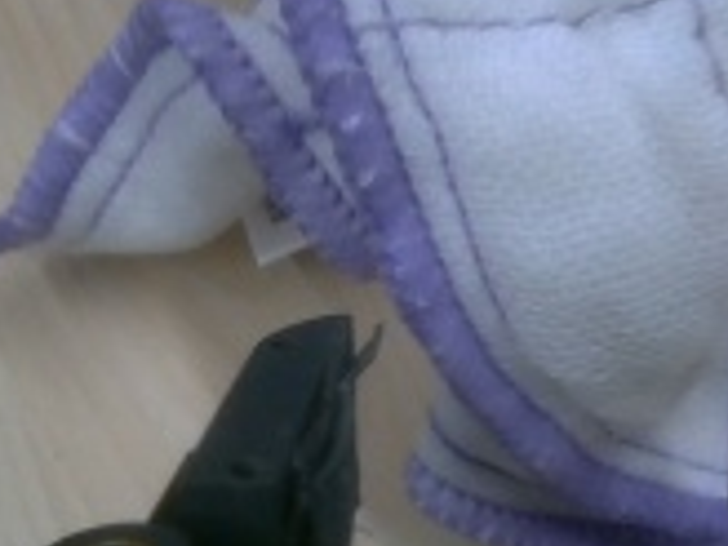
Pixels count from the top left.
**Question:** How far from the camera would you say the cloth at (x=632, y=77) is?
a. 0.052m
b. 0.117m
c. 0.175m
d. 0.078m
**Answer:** b

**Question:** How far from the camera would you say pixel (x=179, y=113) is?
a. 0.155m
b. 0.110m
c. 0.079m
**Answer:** a

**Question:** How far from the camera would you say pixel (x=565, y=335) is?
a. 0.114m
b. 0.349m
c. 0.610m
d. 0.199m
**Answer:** a

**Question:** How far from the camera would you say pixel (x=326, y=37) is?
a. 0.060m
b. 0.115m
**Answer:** b

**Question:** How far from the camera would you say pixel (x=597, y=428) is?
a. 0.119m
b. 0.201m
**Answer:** a

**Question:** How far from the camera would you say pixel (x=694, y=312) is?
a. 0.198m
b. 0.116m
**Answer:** b

